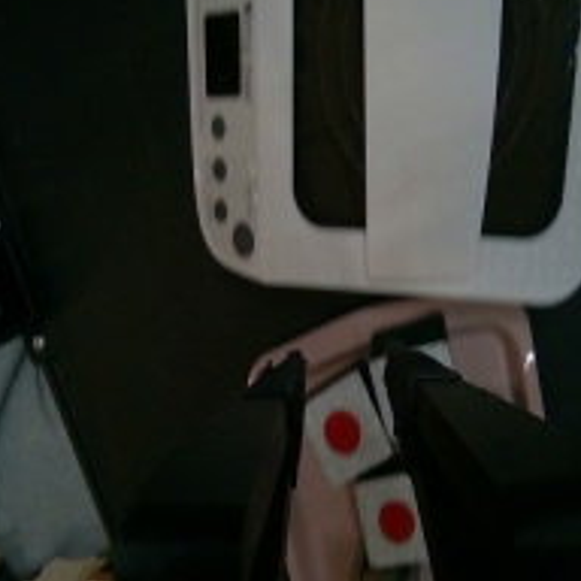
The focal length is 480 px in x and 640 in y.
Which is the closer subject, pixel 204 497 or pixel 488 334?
pixel 204 497

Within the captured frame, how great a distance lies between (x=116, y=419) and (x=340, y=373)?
0.149 metres

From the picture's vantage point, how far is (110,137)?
0.279m

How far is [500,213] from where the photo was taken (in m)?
0.223

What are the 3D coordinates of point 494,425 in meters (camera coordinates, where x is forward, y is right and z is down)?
(0.089, 0.040, 0.020)

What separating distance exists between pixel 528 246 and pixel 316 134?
0.112 meters

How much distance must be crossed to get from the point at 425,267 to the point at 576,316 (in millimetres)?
79

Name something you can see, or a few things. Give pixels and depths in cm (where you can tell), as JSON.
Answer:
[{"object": "white scale", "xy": [410, 113]}, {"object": "white sushi roll", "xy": [391, 525], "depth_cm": 24.0}, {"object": "pink plate", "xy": [304, 355]}]

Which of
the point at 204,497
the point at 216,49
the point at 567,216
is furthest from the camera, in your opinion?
the point at 216,49

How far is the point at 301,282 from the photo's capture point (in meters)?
0.254

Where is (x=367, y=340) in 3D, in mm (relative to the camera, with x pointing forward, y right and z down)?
(245, 40, 20)

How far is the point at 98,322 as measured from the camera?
0.972 feet

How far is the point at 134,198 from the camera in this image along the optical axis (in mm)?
280

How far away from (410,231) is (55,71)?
21.1cm

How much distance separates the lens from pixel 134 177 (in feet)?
0.913

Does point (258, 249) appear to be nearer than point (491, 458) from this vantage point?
No

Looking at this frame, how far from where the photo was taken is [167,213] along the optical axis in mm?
276

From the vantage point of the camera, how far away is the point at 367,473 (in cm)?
24.4
